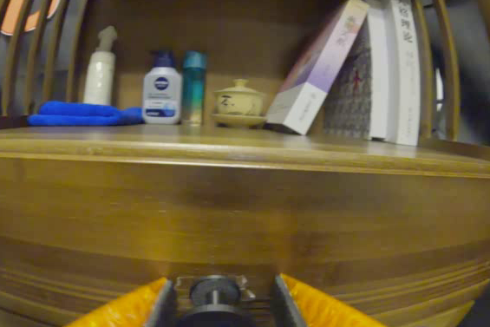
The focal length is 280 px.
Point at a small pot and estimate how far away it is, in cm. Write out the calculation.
Pixel: (238, 101)
Edge pixels: (215, 96), (263, 98)
Apparent span = √((263 - 215)² + (98 - 96)²) = 48 px
Actual span ≈ 7.1 cm
Depth = focal length · actual span / apparent span = 280 · 7.1 / 48 = 41.4 cm
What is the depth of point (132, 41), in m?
0.450
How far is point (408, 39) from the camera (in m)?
0.269
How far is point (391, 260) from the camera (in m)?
0.144
